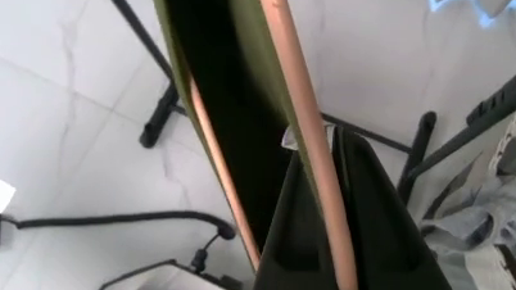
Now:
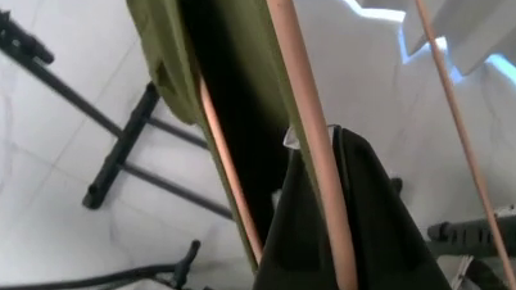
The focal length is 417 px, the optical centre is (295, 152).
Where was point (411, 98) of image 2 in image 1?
[441, 40]
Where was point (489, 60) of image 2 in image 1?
[514, 4]
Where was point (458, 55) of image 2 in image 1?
[484, 0]
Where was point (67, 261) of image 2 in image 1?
[126, 195]
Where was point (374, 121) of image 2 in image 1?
[406, 62]
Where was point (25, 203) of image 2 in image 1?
[87, 145]
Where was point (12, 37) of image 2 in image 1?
out of view
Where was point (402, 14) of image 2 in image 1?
out of view
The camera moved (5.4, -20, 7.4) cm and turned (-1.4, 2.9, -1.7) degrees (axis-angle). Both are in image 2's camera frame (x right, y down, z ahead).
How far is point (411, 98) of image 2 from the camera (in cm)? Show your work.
In image 1: (441, 40)
Lens distortion: small
Corrected for the turn = (441, 40) rotated by (1.4, -2.9, 1.7) degrees = (422, 35)
Parallax in y = 35 - 98 = -63 px
Pixels from centre = 35 - 152 = -117 px
Depth = (focal length * move down - pixels from centre * move ahead) / parallax = (417 * (-20) - (-117) * 7.4) / (-63) = (-8340 - (-865.8)) / (-63) = -7474.2 / (-63) = 118.6 cm
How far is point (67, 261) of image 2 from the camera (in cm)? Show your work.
In image 1: (126, 195)
Lens distortion: small
Corrected for the turn = (126, 195) rotated by (1.4, -2.9, 1.7) degrees = (100, 180)
Parallax in y = 180 - 261 = -81 px
Pixels from centre = 180 - 152 = 28 px
Depth = (focal length * move down - pixels from centre * move ahead) / parallax = (417 * (-20) - 28 * 7.4) / (-81) = (-8340 - 207.2) / (-81) = -8547.2 / (-81) = 105.5 cm
